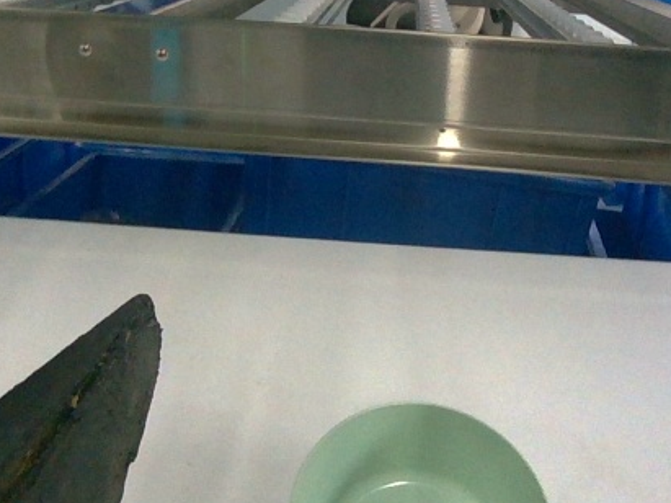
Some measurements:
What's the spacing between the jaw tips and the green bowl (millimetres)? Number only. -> 286
